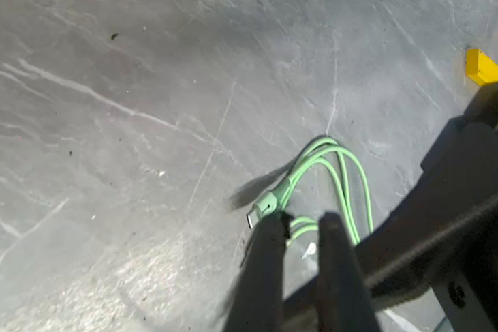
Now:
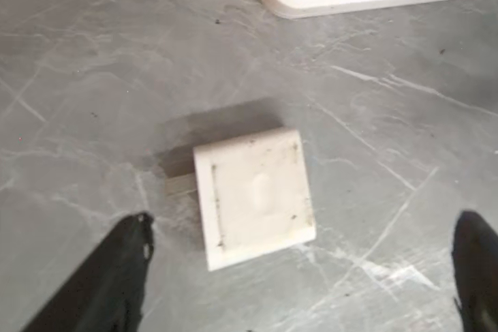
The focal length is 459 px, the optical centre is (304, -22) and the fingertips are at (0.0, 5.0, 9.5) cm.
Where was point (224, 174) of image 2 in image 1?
out of view
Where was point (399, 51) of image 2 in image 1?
[45, 27]
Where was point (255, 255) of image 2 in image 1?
out of view
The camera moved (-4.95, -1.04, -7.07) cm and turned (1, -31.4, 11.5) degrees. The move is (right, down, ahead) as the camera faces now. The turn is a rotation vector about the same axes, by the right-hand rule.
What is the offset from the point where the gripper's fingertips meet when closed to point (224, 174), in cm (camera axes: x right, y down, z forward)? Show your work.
Match in image 1: out of view, so can't triangulate
Depth by eye ≈ 23.1 cm
Right of the camera ≈ -4.0 cm
Down from the camera ≈ 9.2 cm
Offset = (right, down, depth) - fingertips = (-4.0, 9.2, 23.1) - (0.0, 5.0, 9.5) = (-4.0, 4.2, 13.6) cm
Between the fingers? no
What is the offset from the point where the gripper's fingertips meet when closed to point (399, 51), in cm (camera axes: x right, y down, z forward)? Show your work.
Match in image 1: (45, 27)
Lens distortion: small
With the camera's turn undone = (45, 27) rotated by (-1, 31.4, -11.5) degrees = (331, 50)
Shift in x = 331 - 399 = -68 px
Pixels from centre = 331 - 304 = 27 px
Depth = (focal length * move right - pixels from centre * move ahead) / shift = (459 * (-4.95) - 27 * (-7.07)) / (-68) = (-2272.05 - (-190.89)) / (-68) = -2081.16 / (-68) = 30.6 cm
Right of the camera ≈ 6.4 cm
Down from the camera ≈ 4.6 cm
Offset = (right, down, depth) - fingertips = (6.4, 4.6, 30.6) - (0.0, 5.0, 9.5) = (6.4, -0.4, 21.1) cm
Between the fingers? no
